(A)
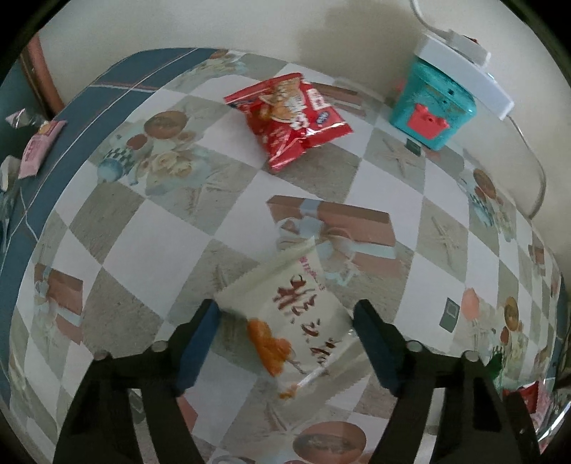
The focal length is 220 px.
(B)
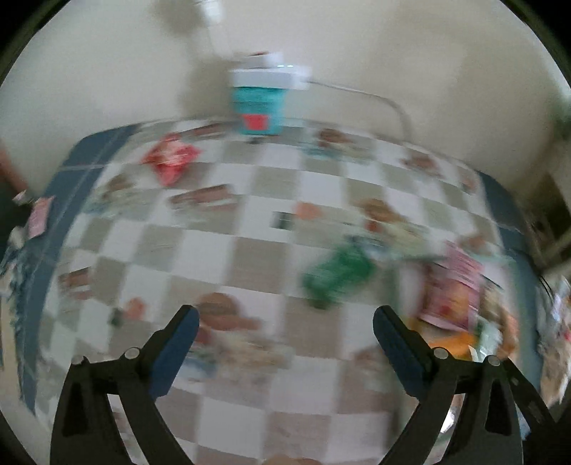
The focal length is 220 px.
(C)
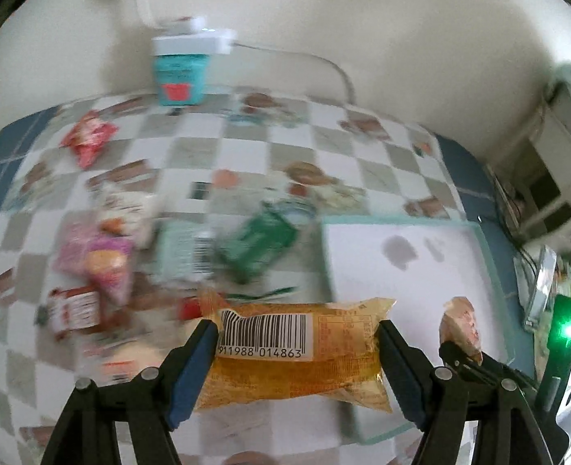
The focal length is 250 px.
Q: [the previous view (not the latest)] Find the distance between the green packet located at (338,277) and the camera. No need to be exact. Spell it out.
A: twenty-one centimetres
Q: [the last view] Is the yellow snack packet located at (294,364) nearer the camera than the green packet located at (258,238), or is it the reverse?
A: the yellow snack packet
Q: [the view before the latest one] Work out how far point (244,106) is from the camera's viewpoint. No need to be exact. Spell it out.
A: thirty centimetres
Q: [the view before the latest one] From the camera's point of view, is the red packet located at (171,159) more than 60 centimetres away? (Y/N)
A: N
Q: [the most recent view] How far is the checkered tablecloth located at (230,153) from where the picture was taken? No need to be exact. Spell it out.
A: thirty-one centimetres
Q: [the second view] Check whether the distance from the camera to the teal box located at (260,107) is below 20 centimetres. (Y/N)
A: N
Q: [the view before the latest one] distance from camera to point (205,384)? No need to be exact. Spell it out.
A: eighteen centimetres
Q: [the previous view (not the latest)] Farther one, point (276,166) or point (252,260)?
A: point (276,166)
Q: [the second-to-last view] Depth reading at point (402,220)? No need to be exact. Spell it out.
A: twenty-eight centimetres
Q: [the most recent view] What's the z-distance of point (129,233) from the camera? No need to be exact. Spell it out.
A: twenty-two centimetres
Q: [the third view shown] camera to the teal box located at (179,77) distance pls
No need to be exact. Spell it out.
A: thirty centimetres
